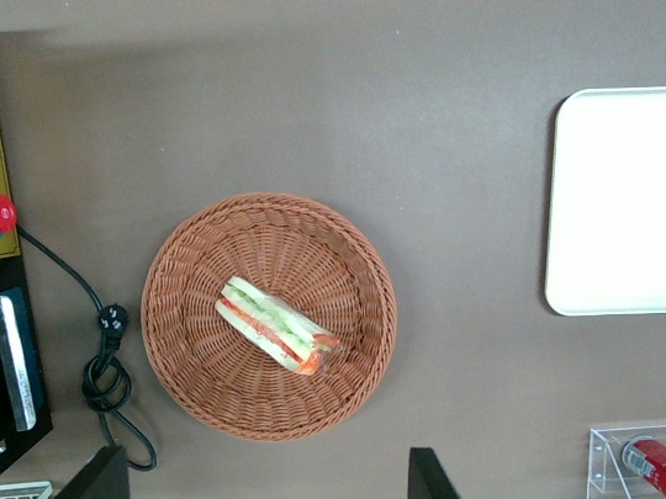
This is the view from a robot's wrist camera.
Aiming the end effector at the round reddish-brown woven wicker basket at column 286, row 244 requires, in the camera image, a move up.
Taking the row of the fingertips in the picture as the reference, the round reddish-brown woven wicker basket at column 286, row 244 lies above it.
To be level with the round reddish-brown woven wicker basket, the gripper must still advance 16.5 inches.
